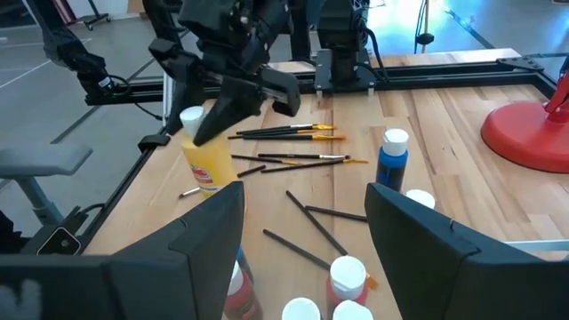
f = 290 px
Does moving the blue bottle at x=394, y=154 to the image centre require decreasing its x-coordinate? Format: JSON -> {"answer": "yes"}
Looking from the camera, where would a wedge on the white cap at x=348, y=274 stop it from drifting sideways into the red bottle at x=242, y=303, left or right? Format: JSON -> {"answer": "left"}
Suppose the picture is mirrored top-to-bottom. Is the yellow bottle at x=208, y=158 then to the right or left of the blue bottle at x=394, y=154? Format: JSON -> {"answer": "left"}
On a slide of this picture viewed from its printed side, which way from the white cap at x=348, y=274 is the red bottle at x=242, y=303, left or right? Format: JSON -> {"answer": "left"}
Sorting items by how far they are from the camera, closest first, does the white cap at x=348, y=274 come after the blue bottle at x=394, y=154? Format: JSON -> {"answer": "no"}
